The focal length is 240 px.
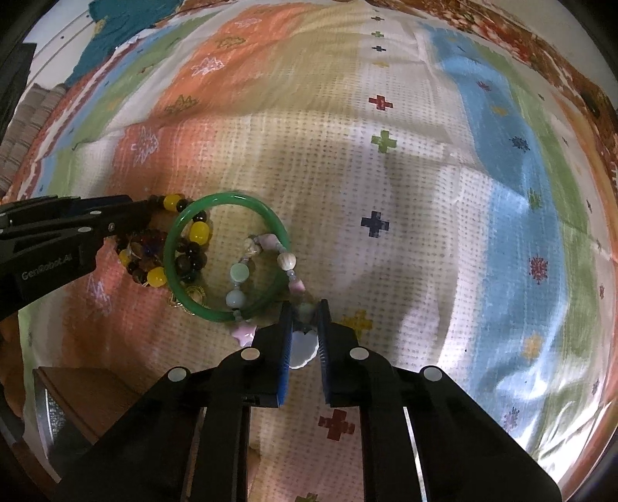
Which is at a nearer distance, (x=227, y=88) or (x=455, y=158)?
(x=455, y=158)

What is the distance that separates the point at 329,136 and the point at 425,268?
0.100m

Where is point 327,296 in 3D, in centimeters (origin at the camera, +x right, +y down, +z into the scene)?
(1.0, 2.3, 12.3)

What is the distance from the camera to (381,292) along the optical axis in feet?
0.394

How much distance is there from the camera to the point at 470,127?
0.150 m

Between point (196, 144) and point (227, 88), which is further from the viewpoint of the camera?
point (227, 88)

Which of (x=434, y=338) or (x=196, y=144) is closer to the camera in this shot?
(x=434, y=338)

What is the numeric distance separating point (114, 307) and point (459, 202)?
0.248m

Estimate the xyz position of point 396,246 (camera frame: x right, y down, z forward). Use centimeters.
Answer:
(4.9, -0.3, 12.7)

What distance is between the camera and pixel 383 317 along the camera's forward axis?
4.54 inches

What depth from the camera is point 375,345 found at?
0.111 metres

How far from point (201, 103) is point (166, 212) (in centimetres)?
11.2

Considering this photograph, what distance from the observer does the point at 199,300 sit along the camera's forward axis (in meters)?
0.125

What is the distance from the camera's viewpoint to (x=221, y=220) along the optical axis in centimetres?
14.0

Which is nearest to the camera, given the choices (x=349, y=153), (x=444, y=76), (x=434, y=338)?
(x=434, y=338)

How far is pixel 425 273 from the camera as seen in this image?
0.120m

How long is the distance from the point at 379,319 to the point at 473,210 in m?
0.095

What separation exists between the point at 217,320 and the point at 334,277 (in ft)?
0.218

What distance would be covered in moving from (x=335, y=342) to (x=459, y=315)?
8.1cm

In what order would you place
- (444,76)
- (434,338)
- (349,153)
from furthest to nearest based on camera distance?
1. (444,76)
2. (349,153)
3. (434,338)

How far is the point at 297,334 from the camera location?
0.116 meters

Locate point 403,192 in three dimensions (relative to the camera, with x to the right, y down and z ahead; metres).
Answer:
(0.057, -0.036, 0.132)

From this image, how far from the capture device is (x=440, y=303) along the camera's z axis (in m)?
0.115
